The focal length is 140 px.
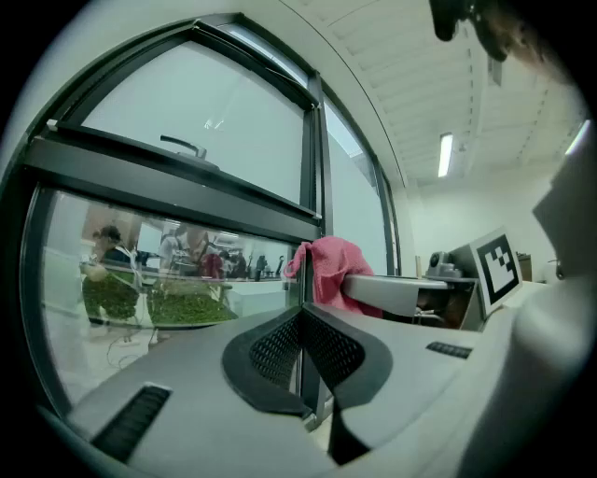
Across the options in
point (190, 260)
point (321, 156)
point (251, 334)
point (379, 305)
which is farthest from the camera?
point (321, 156)

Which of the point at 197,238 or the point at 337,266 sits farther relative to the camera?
the point at 197,238

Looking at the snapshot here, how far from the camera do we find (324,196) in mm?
566

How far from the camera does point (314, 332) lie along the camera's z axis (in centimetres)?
8.6

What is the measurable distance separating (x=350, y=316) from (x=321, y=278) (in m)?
0.06

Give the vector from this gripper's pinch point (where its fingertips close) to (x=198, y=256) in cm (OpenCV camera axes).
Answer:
(-26.6, -0.1, 19.9)

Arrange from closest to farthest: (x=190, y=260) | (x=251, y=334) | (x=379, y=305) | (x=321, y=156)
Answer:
(x=251, y=334)
(x=379, y=305)
(x=190, y=260)
(x=321, y=156)

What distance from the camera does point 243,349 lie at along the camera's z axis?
51 mm

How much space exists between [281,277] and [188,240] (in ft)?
1.06

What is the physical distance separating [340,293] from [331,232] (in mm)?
435

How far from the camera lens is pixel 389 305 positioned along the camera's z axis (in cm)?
10.6

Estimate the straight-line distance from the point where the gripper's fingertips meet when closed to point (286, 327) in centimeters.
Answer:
3.2

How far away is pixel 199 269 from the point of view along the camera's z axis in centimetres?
30.7

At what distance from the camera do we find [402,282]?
0.10 m

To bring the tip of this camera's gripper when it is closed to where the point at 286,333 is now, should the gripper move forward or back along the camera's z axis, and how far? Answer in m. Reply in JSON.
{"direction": "back", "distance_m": 0.027}

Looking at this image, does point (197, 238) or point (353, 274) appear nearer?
point (353, 274)

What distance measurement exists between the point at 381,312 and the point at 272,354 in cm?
12.1

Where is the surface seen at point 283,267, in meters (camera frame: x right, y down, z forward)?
(-0.063, 0.117, 0.506)

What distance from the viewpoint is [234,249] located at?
0.38 meters

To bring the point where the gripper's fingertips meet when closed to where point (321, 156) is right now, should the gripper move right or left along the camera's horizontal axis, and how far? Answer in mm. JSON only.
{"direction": "right", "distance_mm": 92}

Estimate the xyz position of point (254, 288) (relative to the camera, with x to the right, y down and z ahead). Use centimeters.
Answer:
(-14.5, 16.8, 41.5)

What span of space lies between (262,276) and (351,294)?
363mm

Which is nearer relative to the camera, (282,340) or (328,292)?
(282,340)

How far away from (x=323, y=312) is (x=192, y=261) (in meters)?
0.35

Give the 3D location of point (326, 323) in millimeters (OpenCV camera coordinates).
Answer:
(16, 54, 78)

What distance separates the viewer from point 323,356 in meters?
0.08

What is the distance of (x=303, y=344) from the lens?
9.7cm
